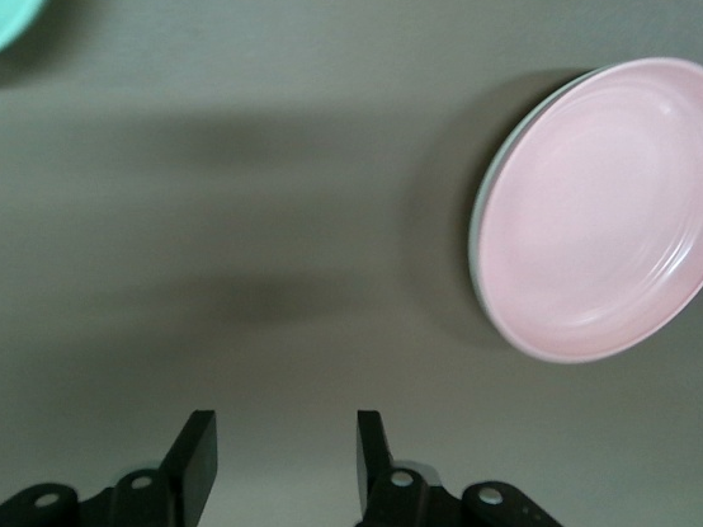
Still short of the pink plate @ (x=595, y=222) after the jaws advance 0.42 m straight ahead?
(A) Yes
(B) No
B

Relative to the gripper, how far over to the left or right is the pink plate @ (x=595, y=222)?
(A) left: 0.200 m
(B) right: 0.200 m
B

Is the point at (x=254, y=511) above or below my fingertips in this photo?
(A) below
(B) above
A

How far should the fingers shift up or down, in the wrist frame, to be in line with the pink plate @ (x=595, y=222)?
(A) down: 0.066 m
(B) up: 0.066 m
B

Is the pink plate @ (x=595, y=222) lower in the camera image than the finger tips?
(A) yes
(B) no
B

